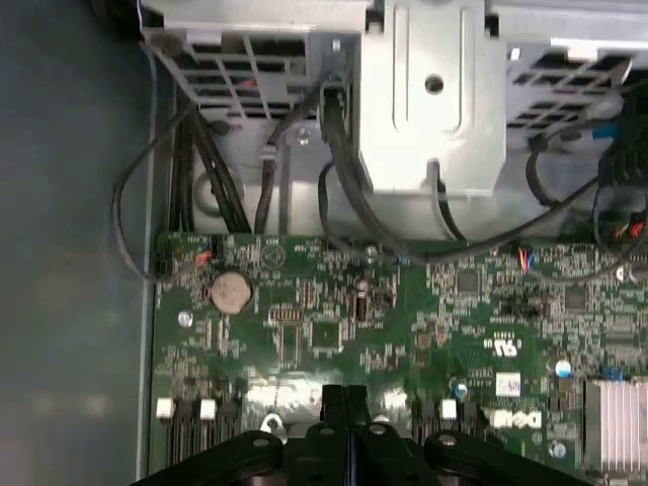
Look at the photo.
* **direct distance the point at x=136, y=373–the point at x=365, y=376 (centimetres):** 11.3
* **estimated 3D distance, the point at x=557, y=205 to the point at x=44, y=277 (centimetres):** 21.7
* **camera-nearest of the point at x=44, y=277 and the point at x=292, y=124:** point at x=44, y=277
* **measured depth of the point at x=557, y=205 (centimetres):** 19.7
